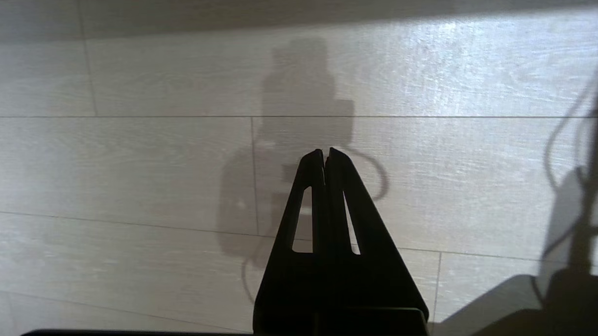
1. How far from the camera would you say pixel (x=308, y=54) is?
Its depth is about 17.4 in.
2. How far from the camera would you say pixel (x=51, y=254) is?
Its depth is about 25.2 in.
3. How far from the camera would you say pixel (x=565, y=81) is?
Its depth is about 15.0 in.
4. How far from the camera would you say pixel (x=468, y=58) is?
Its depth is about 15.7 in.
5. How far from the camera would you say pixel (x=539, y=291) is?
Its depth is about 17.4 in.
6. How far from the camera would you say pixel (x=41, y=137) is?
Its depth is about 22.8 in.
